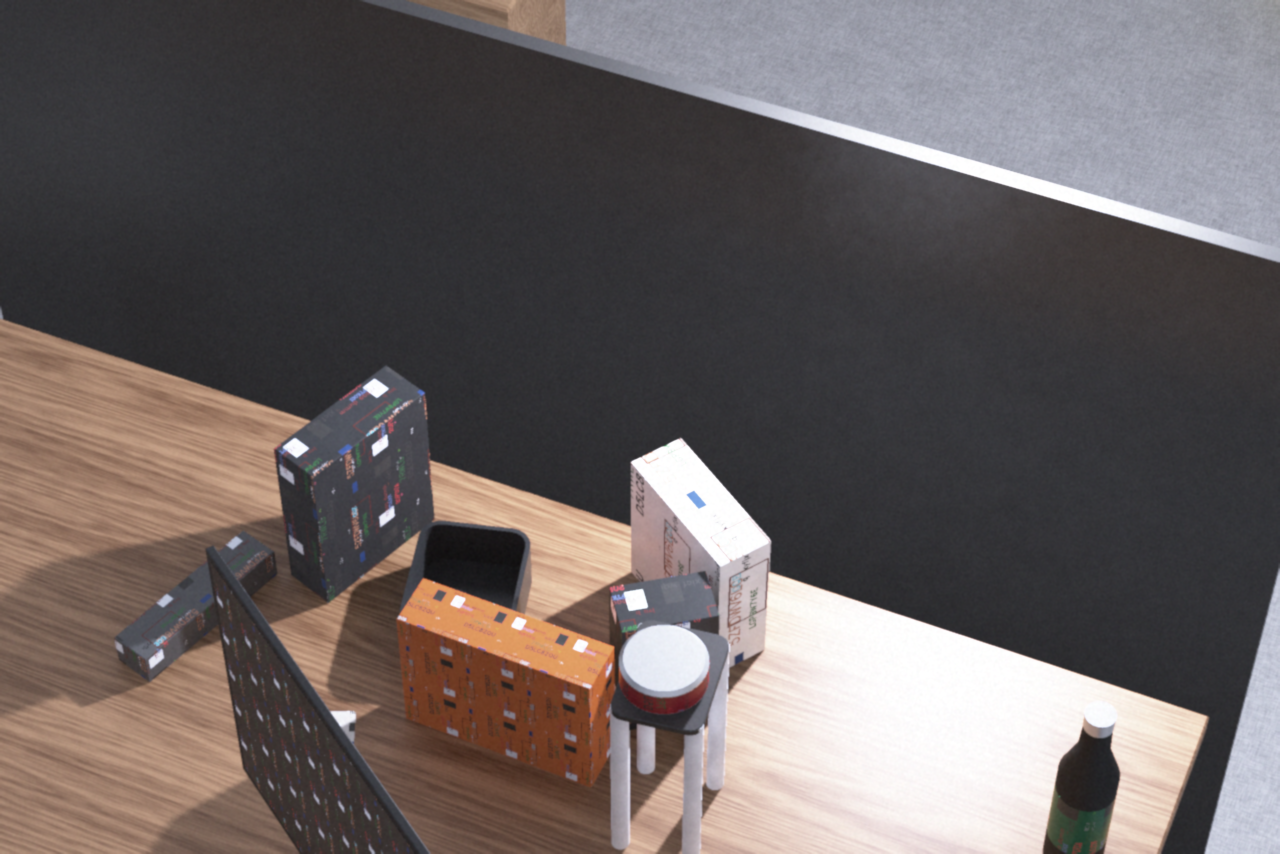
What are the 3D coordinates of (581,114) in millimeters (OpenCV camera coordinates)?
(-64, -343, 3158)

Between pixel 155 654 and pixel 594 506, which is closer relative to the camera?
pixel 155 654

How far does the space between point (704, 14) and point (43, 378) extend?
6.035 feet

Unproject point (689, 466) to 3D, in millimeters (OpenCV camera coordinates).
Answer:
(51, 41, 2967)

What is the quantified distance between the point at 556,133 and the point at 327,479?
1.667 feet

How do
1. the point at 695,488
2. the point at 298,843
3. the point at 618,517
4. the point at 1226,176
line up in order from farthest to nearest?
the point at 1226,176 > the point at 618,517 > the point at 695,488 > the point at 298,843

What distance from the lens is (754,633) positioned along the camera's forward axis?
300.0 cm

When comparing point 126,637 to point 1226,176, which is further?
point 1226,176

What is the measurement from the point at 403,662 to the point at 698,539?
1.057 ft

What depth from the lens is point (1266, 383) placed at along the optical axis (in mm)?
3023

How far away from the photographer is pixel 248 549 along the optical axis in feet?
10.081

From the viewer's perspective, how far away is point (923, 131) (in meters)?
4.633

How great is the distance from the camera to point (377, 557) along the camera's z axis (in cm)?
310.1

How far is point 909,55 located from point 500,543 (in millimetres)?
1928

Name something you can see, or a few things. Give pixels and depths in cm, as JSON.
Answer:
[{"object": "box", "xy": [506, 681], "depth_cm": 284.3}]

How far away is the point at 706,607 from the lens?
2861 millimetres

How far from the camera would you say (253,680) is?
8.521 ft

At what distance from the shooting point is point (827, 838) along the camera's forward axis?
9.427ft
